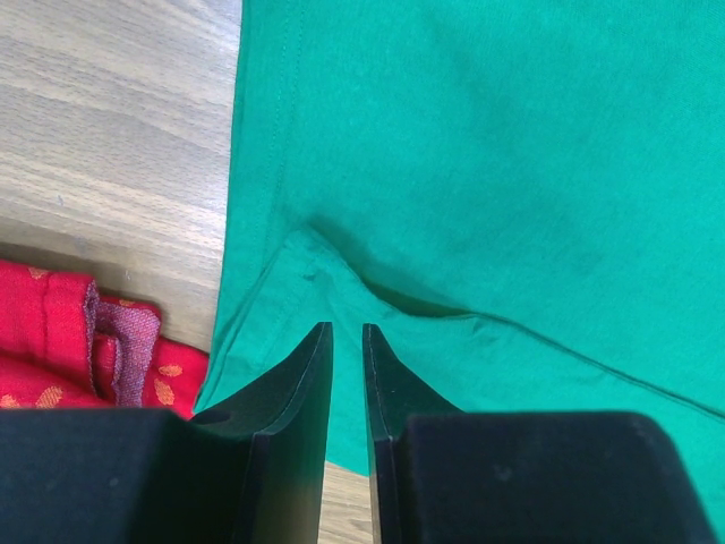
> What left-right shift would put the TCP in line with the green cloth at (482, 178)?
A: 59 millimetres to the left
B: 59 millimetres to the right
B: 59 millimetres to the right
> left or right of the gripper, the red printed cloth at (79, 348)?
A: right
B: left
B: left
> Looking down the gripper's axis, how far ahead of the tips is the green cloth at (482, 178)?
A: 80 millimetres
B: 41 millimetres
A: 80 millimetres
> Tell me whether the jaws would still fall short of the red printed cloth at (79, 348) once pushed 71 millimetres along their axis.
A: No
B: Yes
A: No
